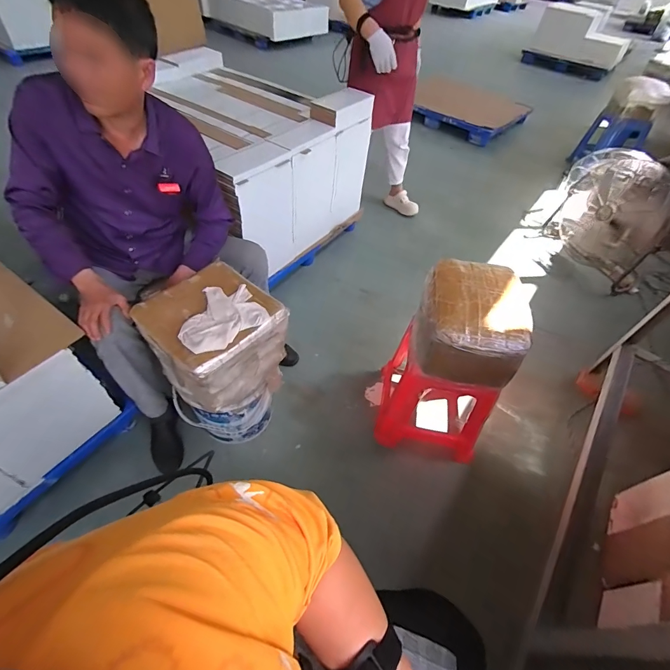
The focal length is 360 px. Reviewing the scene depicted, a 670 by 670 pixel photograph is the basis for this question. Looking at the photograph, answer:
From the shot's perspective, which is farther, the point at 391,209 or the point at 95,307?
the point at 391,209

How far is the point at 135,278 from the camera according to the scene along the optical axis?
1173 millimetres

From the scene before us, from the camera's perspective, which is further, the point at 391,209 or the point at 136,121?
the point at 391,209

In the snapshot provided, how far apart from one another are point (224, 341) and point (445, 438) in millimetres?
835

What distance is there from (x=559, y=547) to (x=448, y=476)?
37.1 centimetres

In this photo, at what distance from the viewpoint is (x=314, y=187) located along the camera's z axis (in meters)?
1.643

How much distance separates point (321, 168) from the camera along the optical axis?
1620 mm

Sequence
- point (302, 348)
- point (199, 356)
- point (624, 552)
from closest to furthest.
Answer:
point (199, 356), point (624, 552), point (302, 348)

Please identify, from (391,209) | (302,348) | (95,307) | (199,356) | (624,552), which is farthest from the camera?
(391,209)

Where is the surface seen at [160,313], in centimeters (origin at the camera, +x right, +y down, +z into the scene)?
(-43.4, -5.3, 88.4)

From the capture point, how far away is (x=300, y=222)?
1690 mm

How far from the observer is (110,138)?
34.27 inches

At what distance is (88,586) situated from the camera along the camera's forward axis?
0.443 feet

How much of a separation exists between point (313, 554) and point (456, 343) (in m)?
0.703

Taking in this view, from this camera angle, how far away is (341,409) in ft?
4.772

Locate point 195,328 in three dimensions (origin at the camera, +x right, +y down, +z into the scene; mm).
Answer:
(-340, -16, 868)

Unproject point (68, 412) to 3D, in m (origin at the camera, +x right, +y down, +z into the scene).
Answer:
(-0.765, 0.223, 1.020)

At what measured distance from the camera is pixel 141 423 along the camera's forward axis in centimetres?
135.3

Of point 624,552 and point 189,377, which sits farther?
point 624,552

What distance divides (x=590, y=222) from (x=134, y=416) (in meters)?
2.628

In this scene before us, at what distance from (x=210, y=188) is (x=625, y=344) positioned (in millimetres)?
1708

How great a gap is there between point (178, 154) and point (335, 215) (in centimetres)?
103.9

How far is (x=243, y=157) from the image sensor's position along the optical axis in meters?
1.349
